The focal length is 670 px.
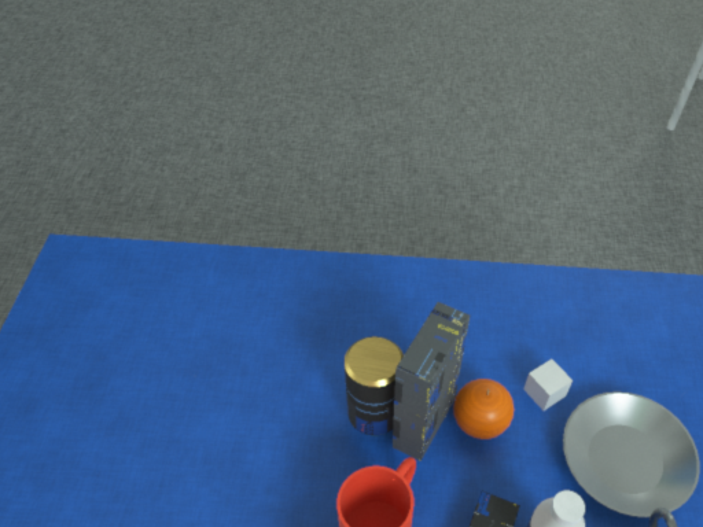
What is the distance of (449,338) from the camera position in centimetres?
67.5

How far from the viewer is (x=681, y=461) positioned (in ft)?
2.435

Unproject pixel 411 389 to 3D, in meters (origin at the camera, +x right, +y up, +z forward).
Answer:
(0.060, -0.127, 0.667)

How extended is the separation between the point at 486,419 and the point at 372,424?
13.3cm

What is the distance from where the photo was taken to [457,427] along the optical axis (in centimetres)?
80.1

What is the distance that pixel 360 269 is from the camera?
97.5cm

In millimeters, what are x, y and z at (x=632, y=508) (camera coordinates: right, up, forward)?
(314, -274, 704)

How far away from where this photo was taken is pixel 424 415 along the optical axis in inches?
27.15

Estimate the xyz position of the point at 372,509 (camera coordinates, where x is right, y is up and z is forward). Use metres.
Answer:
(0.023, -0.276, 0.732)

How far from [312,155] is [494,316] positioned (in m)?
1.454

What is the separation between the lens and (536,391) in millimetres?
808

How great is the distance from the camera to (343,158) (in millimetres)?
2254

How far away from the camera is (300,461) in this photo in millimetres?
779

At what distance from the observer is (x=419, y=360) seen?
65.8 cm
